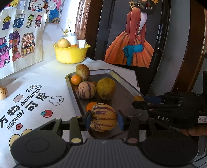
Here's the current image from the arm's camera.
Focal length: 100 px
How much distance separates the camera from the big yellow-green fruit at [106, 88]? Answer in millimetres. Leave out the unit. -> 243
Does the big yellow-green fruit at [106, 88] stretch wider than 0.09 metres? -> no
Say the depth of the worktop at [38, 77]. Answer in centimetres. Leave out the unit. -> 31.8
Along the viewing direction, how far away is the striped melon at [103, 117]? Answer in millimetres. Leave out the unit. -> 147
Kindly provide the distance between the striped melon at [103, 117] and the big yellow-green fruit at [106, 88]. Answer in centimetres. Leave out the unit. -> 10.7
